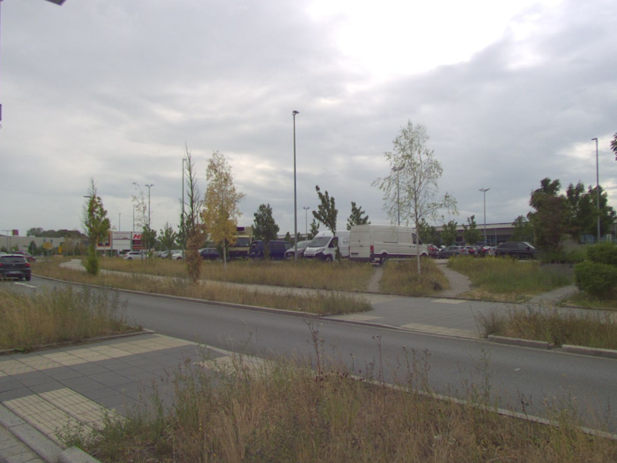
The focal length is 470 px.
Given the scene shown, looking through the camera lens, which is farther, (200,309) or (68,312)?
(200,309)

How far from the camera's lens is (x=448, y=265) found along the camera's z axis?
108 feet

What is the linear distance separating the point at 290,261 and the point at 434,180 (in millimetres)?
16284

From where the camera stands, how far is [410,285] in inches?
662

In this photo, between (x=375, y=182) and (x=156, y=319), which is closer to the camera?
(x=156, y=319)

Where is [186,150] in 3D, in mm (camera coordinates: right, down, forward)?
(-4580, -2943, 17553)

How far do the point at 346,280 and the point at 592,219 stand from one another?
25.4m

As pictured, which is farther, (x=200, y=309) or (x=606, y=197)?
(x=606, y=197)

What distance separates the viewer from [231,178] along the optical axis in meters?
28.4

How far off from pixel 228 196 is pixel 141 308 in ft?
52.8

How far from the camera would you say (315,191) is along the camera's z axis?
89.8ft

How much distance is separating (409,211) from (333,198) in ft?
26.6

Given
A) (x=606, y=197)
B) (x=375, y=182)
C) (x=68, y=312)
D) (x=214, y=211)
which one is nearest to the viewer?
(x=68, y=312)

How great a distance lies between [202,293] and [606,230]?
3959cm

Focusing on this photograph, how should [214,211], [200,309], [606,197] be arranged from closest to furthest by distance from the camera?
[200,309] < [214,211] < [606,197]

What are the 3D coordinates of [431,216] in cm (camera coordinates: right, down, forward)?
(495, -57, 1878)

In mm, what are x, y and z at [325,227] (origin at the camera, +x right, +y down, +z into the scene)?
(1012, -232, 28247)

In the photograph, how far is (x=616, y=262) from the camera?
14286 mm

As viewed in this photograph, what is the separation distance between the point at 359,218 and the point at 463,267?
73.3 ft

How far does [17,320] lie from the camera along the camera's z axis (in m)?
7.20

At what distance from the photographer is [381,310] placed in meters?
12.6

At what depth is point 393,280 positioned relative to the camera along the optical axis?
62.7ft

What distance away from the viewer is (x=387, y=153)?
19.8m
